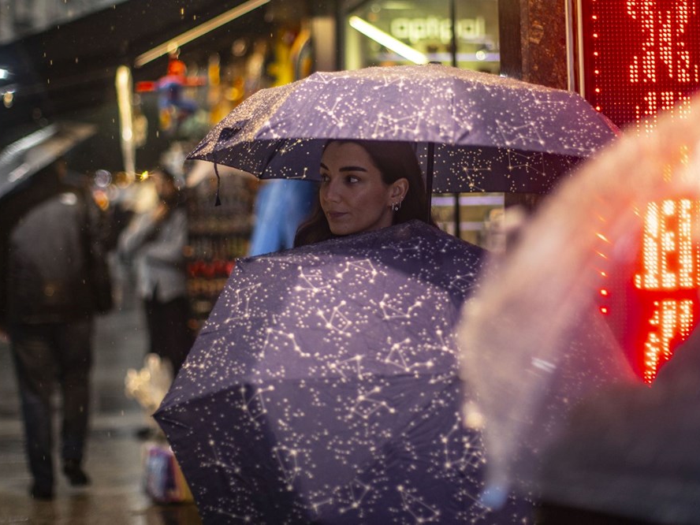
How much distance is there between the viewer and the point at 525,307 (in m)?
2.95

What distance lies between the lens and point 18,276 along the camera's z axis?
7.41 m

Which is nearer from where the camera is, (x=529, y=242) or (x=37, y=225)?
(x=529, y=242)

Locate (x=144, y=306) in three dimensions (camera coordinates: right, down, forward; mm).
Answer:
(-1646, 351, 8650)

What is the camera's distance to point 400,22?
8.56 m

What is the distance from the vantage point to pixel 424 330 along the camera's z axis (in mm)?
2956

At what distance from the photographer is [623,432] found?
2.47 m

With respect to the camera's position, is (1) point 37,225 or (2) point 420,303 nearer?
(2) point 420,303

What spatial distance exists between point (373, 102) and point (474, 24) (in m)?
5.58

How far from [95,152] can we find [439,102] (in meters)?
17.5

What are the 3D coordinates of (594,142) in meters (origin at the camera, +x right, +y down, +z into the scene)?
(0.77, -0.38, 3.38)

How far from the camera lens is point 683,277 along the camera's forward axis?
4044 millimetres

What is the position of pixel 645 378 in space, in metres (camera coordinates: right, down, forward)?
(1.10, 0.43, 4.01)

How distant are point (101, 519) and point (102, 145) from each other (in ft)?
39.4

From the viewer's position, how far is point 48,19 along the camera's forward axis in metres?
11.3

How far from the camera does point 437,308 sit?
300 cm

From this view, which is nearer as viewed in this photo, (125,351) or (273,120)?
(273,120)

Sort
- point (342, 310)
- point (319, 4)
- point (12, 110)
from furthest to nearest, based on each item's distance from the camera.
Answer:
point (12, 110)
point (319, 4)
point (342, 310)

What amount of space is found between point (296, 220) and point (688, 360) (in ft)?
10.7

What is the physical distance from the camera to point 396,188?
3909mm

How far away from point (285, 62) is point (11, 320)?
3.43 meters

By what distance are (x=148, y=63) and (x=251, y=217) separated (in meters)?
2.50

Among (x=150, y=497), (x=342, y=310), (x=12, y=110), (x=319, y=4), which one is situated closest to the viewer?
(x=342, y=310)
